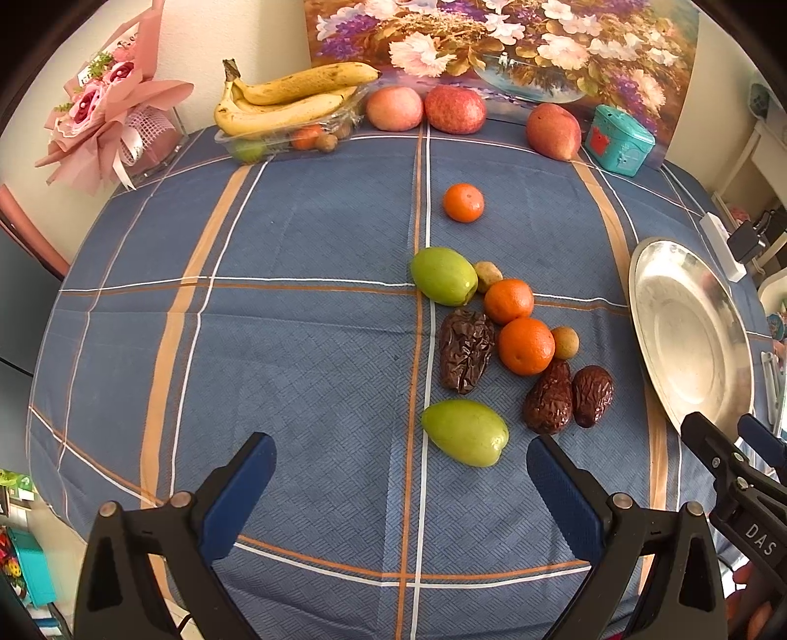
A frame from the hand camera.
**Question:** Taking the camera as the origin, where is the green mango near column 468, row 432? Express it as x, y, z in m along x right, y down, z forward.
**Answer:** 0.038, 0.047, 0.156

